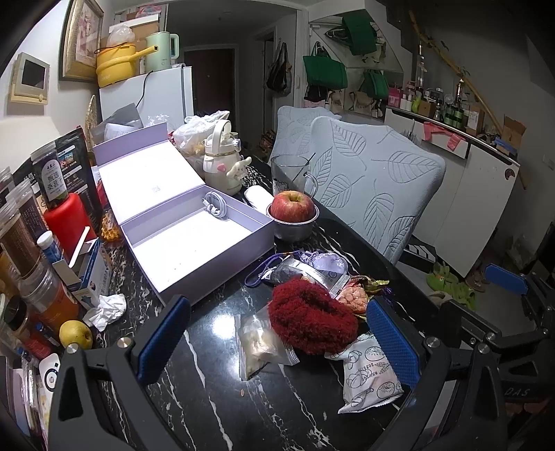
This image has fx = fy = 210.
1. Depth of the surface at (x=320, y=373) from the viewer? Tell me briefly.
Depth: 21.4 cm.
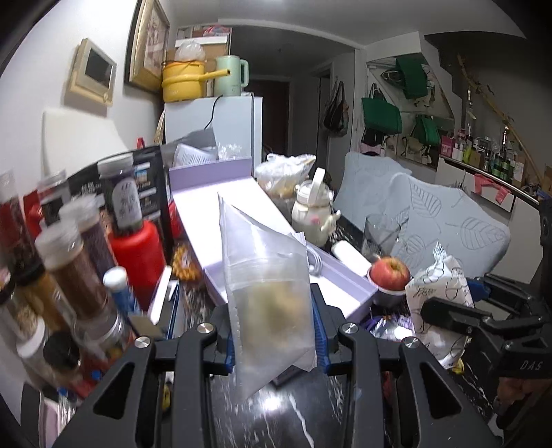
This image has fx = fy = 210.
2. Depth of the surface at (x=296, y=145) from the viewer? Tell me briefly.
Depth: 363.4 cm.
